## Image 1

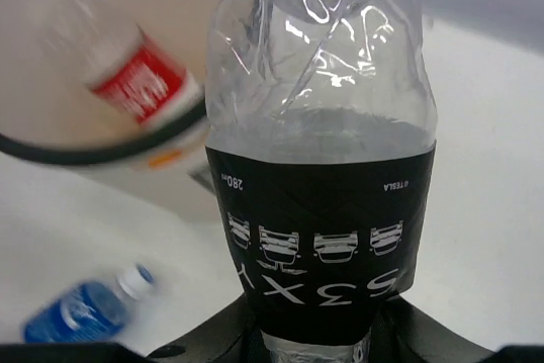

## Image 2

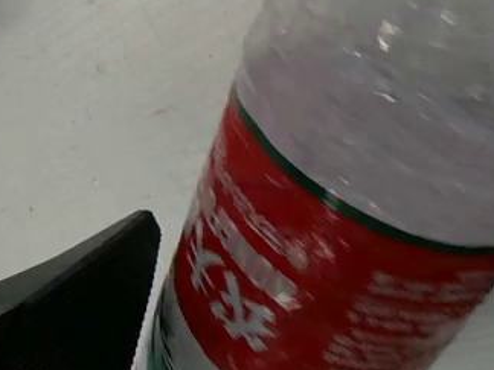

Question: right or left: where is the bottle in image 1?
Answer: Left.

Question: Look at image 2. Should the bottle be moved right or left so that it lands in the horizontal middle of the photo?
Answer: Left.

